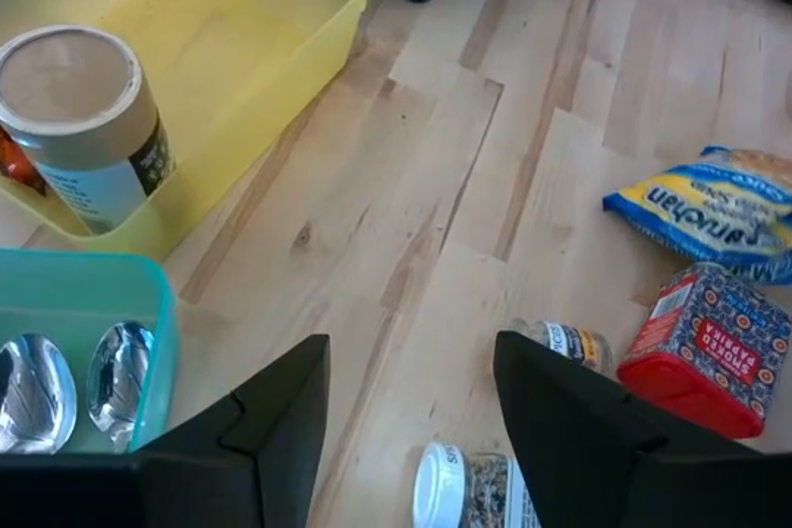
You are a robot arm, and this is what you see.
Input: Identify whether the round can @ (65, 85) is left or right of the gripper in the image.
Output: Left
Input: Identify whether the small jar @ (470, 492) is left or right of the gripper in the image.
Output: Right
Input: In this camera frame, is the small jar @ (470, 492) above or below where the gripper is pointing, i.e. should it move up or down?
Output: Down
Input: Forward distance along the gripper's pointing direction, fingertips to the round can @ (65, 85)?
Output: Around 4.1 inches
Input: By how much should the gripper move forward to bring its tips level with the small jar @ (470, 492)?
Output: Around 2.8 inches
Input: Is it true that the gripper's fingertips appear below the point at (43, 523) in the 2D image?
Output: No
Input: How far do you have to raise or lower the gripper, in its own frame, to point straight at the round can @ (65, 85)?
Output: 2.4 inches up
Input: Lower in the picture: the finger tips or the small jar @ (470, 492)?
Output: The small jar @ (470, 492)
